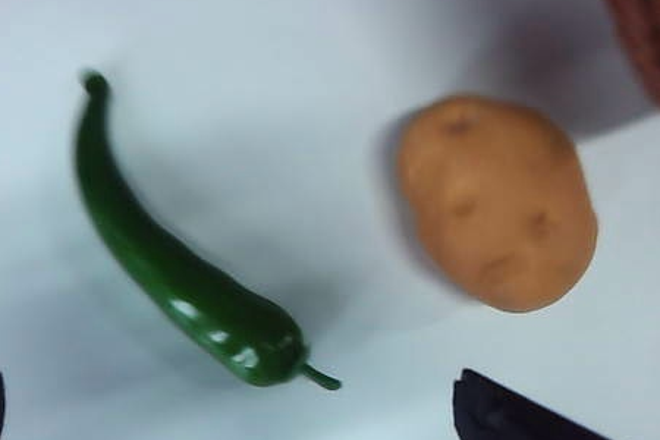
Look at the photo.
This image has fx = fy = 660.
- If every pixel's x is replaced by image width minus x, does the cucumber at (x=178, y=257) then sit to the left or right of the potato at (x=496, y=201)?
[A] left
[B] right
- B
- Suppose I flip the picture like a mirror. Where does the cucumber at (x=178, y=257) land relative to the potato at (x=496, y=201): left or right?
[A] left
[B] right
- B
